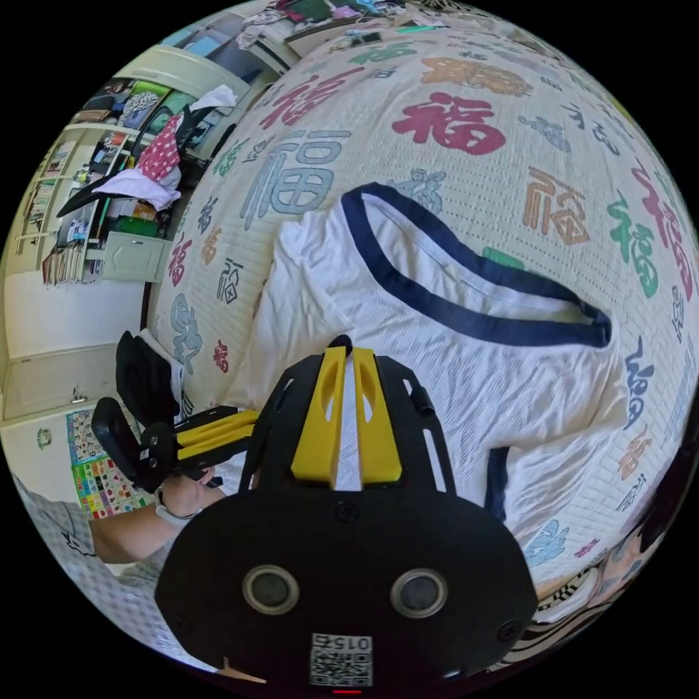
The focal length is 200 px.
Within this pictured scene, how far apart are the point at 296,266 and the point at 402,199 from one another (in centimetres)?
10.9

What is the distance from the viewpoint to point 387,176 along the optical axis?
138 millimetres

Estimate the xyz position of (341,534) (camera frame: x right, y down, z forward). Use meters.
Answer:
(-0.002, 0.044, 0.039)

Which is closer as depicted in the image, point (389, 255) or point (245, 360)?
point (389, 255)

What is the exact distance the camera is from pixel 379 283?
0.152 m

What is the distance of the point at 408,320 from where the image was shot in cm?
14.8

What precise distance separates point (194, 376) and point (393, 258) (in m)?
0.362

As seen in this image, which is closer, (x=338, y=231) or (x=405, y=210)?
(x=405, y=210)

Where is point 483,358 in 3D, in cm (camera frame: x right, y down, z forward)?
(9.5, 0.2, 12.7)

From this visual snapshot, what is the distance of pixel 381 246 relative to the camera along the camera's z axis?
0.488 feet

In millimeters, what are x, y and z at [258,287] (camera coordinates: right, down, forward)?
(-101, -75, 205)

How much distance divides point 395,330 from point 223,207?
315 millimetres

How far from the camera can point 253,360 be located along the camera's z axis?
220mm

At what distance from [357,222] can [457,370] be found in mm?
139

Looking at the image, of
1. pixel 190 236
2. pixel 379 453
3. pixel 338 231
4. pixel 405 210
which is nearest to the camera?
pixel 379 453

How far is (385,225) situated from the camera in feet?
0.477

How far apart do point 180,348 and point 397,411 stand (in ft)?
1.382

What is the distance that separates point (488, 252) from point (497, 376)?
0.295 feet

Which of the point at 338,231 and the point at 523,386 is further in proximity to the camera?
the point at 338,231

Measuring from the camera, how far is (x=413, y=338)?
14.7 centimetres

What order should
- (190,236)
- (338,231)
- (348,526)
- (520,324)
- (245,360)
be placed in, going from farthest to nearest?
(190,236) > (245,360) > (338,231) > (520,324) > (348,526)

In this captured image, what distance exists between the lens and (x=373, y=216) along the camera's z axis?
0.486ft

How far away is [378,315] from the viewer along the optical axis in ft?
0.515
